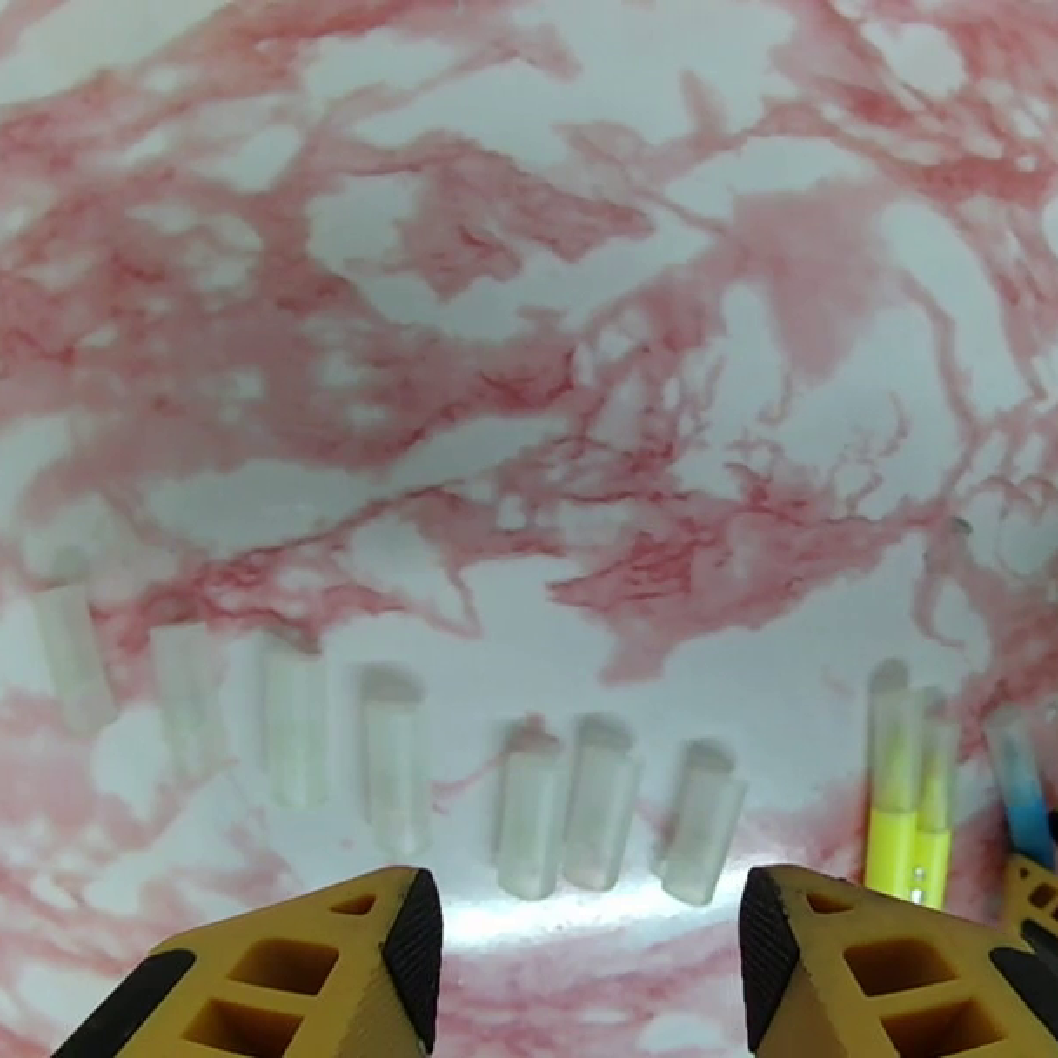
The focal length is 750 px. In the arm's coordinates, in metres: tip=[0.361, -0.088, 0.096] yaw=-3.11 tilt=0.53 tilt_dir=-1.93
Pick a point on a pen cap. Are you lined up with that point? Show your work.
Pen cap: pixel (531, 790)
Spot straight below the gripper: (518, 738)
Error right in the image: about 0.004 m
Error up in the image: about -0.015 m
Image right, in the arm's axes = (cos(yaw), sin(yaw)) = (cos(-3.11), sin(-3.11)) = (-1.000, -0.032)
Image up, in the arm's axes = (-sin(yaw), cos(yaw)) = (0.032, -1.000)
Move = error right * image right + error up * image up = 0.004 * (-1.000, -0.032) + (-0.015) * (0.032, -1.000) = (-0.004, 0.015) m
New position = tip + move = (0.361, -0.088) + (-0.004, 0.015) = (0.357, -0.073) m
Length of the move = sqrt((-0.004)^2 + 0.015^2) = 0.016 m
Lined up (within 0.02 m)? 0.016 < 0.02, so yes
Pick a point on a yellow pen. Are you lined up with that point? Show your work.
Yellow pen: pixel (944, 733)
Spot straight below the gripper: (518, 738)
Error right in the image: about 0.130 m
Error up in the image: about -0.010 m
Image right, in the arm's axes = (cos(yaw), sin(yaw)) = (cos(-3.11), sin(-3.11)) = (-1.000, -0.032)
Image up, in the arm's axes = (-sin(yaw), cos(yaw)) = (0.032, -1.000)
Move = error right * image right + error up * image up = 0.130 * (-1.000, -0.032) + (-0.010) * (0.032, -1.000) = (-0.130, 0.006) m
New position = tip + move = (0.361, -0.088) + (-0.130, 0.006) = (0.231, -0.082) m
Length of the move = sqrt((-0.130)^2 + 0.006^2) = 0.130 m
Lined up (within 0.02 m)? 0.130 >= 0.02, so no
